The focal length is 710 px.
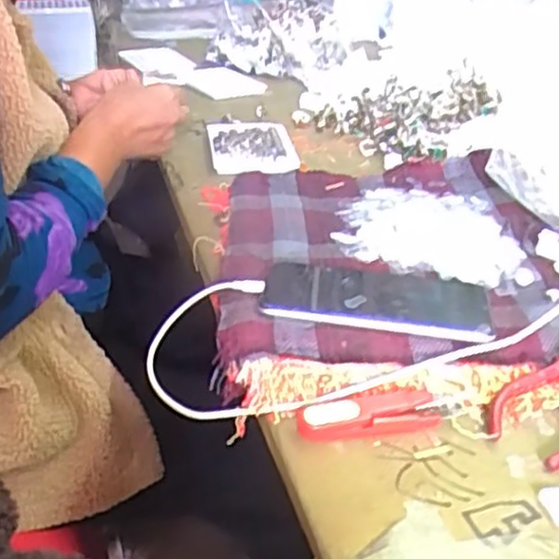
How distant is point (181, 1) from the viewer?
152.5 cm

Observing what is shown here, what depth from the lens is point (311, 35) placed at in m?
1.089

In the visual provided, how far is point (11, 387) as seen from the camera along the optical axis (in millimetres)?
593

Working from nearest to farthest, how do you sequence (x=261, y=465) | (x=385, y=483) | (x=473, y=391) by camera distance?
(x=385, y=483)
(x=473, y=391)
(x=261, y=465)

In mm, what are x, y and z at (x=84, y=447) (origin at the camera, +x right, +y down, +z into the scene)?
(-179, 155, 651)

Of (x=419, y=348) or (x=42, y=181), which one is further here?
(x=42, y=181)

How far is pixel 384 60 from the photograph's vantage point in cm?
114.7

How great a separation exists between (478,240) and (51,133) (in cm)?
37.6

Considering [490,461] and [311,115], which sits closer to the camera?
[490,461]

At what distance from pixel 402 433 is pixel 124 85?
47.7 centimetres

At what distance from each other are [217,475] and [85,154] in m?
0.369

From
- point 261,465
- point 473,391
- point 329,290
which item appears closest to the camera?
point 473,391

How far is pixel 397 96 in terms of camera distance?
0.887m

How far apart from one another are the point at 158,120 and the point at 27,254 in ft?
0.779

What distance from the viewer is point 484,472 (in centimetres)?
41.2

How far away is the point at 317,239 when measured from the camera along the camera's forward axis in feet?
1.980

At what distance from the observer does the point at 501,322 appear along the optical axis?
0.505 metres

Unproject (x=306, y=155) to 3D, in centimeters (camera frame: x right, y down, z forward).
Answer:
(3.1, -14.5, 82.2)

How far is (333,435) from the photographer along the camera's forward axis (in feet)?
1.402

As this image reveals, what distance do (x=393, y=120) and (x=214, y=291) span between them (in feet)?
1.287

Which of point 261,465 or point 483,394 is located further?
point 261,465

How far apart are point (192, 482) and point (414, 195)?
0.386m

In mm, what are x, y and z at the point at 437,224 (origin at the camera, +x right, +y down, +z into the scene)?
(139, -49, 628)
